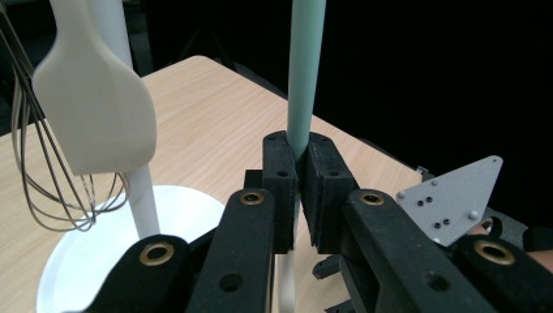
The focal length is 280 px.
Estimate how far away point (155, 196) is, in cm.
36.1
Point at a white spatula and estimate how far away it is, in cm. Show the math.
Location: (90, 91)
Edge pixels: (58, 139), (149, 95)
Size in pixels = √((149 − 58)² + (139 − 95)²) = 101 px
Physical size ≈ 4.4 cm
Depth = focal length × physical size / size in pixels = 280 × 4.4 / 101 = 12.2 cm
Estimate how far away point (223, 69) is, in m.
0.62
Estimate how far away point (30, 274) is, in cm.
28.4
